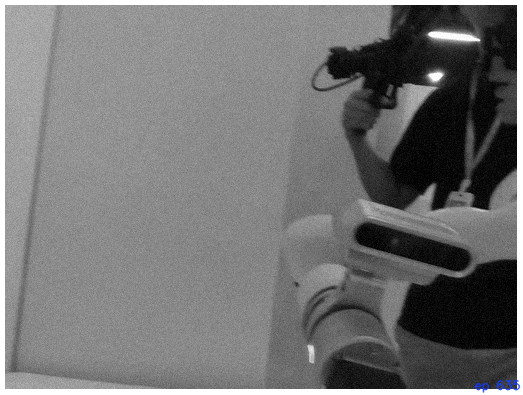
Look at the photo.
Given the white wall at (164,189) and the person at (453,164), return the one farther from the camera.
person
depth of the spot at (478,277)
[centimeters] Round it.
92
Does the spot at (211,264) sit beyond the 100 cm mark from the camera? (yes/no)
No
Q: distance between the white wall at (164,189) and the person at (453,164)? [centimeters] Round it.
55
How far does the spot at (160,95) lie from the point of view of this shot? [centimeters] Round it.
76
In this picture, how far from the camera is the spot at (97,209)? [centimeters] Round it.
76
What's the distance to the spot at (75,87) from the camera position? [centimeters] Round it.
76
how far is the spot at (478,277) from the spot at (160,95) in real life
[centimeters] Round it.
66
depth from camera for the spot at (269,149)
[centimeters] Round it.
77
